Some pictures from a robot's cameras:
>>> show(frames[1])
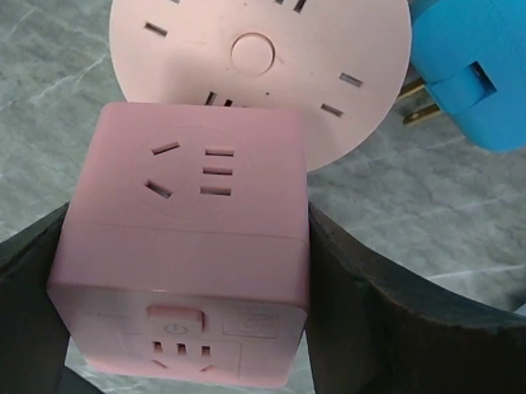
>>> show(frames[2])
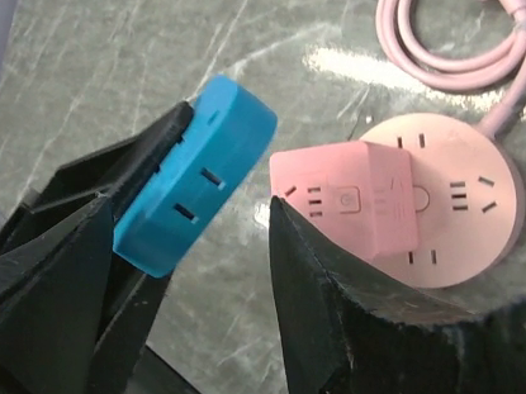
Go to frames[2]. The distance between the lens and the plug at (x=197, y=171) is 14.9 cm.
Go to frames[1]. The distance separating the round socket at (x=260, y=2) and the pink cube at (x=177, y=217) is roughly 7.8 cm.
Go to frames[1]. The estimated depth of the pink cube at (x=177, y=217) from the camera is 11.7 cm.
